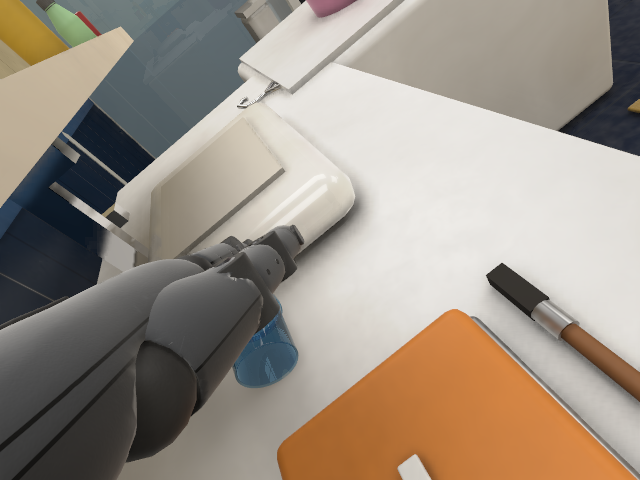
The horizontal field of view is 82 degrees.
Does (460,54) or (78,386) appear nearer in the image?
(78,386)

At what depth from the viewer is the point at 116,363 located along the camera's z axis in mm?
69

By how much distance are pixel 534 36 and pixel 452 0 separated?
38.6 centimetres

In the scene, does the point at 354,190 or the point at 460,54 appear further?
the point at 460,54

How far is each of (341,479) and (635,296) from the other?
300 millimetres

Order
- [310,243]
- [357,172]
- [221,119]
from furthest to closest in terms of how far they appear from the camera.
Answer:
[221,119] > [357,172] > [310,243]

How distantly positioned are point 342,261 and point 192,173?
0.509m

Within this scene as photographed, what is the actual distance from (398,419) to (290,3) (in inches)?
87.85

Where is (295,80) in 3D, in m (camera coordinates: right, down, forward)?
(-0.076, -0.496, 1.153)

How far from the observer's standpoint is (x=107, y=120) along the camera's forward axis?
2718 mm

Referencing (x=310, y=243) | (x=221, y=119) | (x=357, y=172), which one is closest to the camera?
(x=310, y=243)

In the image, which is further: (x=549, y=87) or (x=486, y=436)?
(x=549, y=87)

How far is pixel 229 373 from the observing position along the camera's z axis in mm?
550

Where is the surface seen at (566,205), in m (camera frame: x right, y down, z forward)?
(0.279, -0.039, 0.419)

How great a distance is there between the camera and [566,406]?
0.284m

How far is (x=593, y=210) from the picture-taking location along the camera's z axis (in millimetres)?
399

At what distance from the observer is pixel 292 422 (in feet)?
1.447

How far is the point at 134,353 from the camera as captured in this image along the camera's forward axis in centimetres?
7.5

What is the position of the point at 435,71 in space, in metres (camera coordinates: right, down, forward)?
(0.388, -0.566, 1.245)

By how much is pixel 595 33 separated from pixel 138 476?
191.5 cm

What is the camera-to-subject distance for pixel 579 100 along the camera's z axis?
60.45 inches

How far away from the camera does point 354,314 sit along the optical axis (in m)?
0.489

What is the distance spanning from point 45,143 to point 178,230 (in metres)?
0.458
